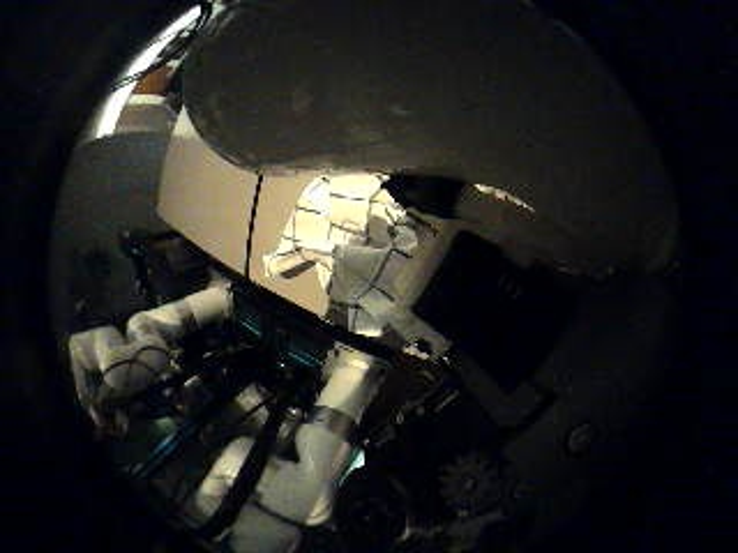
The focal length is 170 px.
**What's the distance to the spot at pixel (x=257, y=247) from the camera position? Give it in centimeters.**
31.2cm

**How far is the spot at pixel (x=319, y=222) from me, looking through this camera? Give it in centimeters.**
23.4cm

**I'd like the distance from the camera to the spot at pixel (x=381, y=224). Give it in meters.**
0.199m

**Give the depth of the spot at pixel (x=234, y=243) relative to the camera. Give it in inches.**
12.8in

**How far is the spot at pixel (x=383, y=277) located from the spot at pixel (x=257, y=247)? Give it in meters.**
0.272m

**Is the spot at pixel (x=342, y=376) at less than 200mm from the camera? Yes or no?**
no

